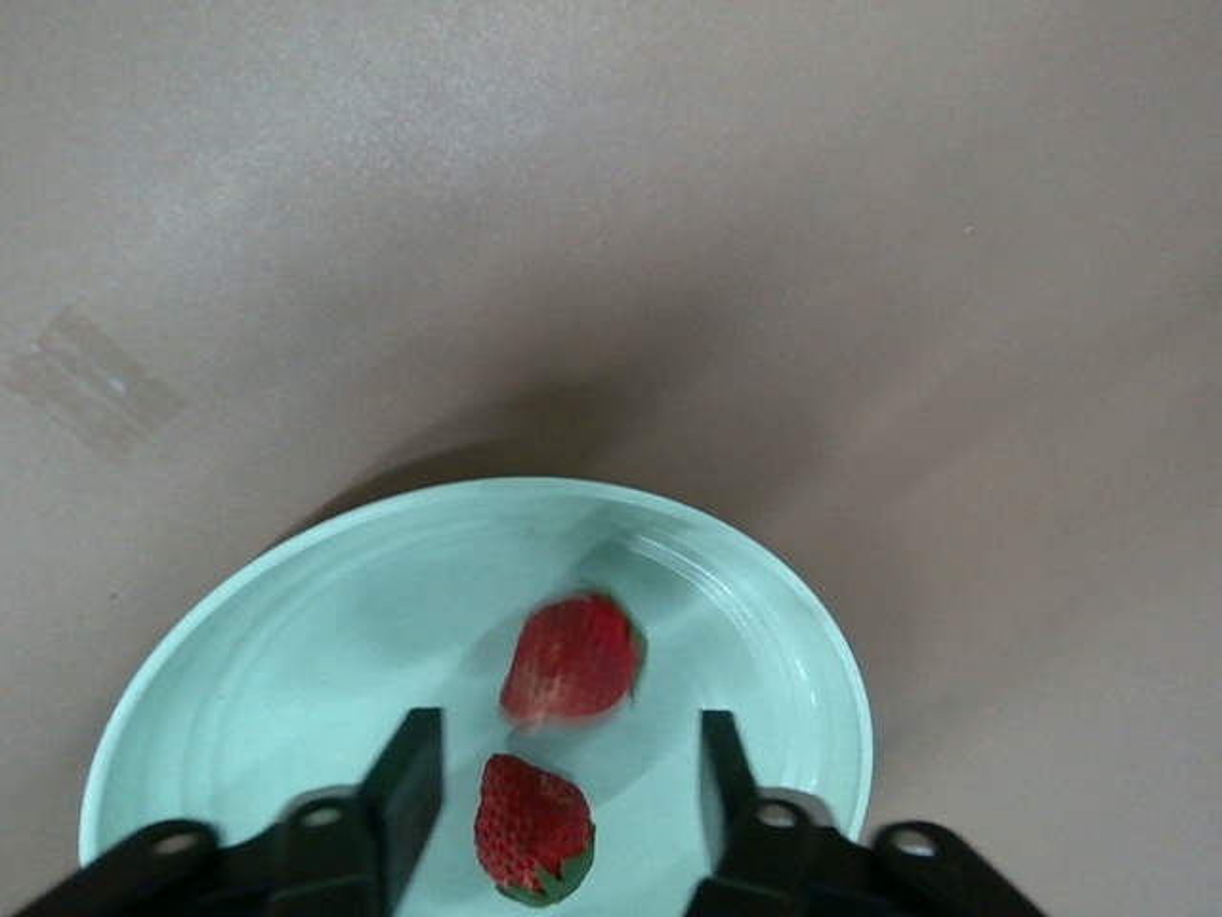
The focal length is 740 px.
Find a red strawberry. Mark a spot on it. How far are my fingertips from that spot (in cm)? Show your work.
Where the fingertips would meet: pixel (570, 746), depth ≈ 16.4 cm
Red strawberry: pixel (531, 820), depth ≈ 19.0 cm
Forward = object depth - fingertip depth = 19.0 - 16.4 = 2.6 cm
Right of the fingertips ≈ -1.2 cm
Down from the fingertips ≈ 2.9 cm
Distance = √(forward² + right² + down²) = √(2.6² + (-1.2)² + 2.9²) = 4.1 cm
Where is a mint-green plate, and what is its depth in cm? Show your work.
Location: (392, 606)
Edges: (123, 697), (863, 697)
Size in pixels = 863 - 123 = 740 px
True size ≈ 17.7 cm
Distance from the camera = focal length · true size / size in pixels = 740 · 17.7 / 740 = 17.7 cm
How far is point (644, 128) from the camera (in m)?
0.168
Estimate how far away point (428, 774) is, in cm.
14.8
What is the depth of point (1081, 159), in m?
0.193
